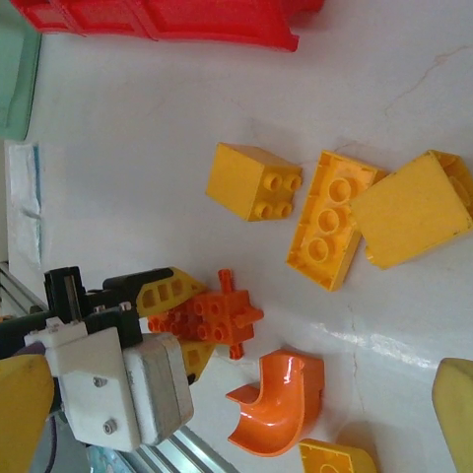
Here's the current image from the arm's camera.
Would you disagree or agree that, from the camera's view, the boxy yellow block at (431, 202) is not on the gripper's left?
Answer: Agree
Pick the item nearer the photo's right edge: the boxy yellow block at (431, 202) or the yellow brick at (325, 240)?
Answer: The boxy yellow block
Taking x to grow rightward, would the offset dx = x_object - x_centre for the yellow brick at (325, 240) be positive or negative?
Answer: Positive
